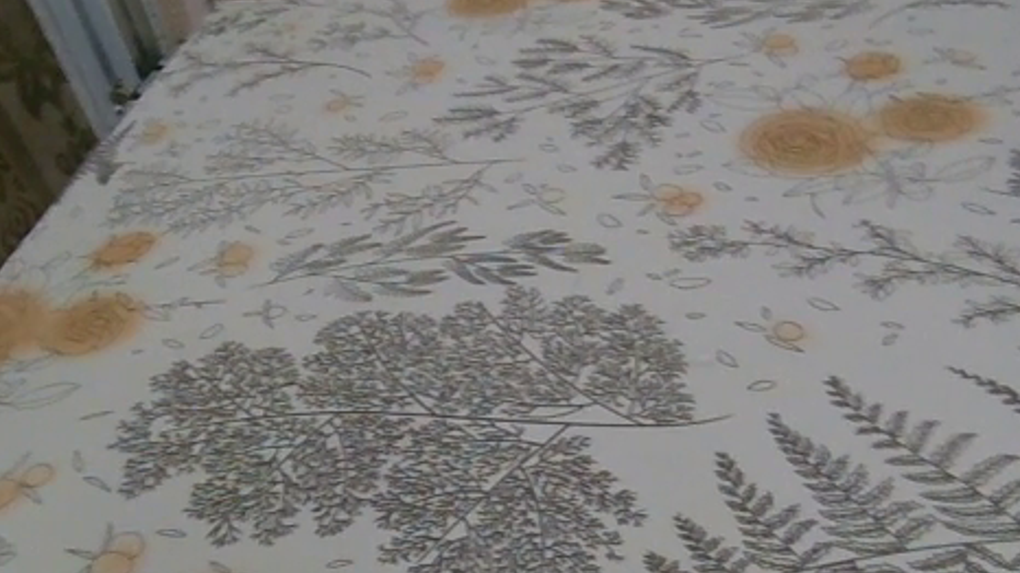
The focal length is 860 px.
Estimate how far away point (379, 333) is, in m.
0.251
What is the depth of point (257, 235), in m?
0.296
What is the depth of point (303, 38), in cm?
40.0
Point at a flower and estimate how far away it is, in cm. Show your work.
Position in the image: (795, 141)
Edges: (740, 142), (867, 142)
Span in the image = 867 − 740 = 127 px
Actual span ≈ 4.0 cm
Distance = focal length × actual span ÷ span in the image = 860 × 4.0 ÷ 127 = 27.1 cm
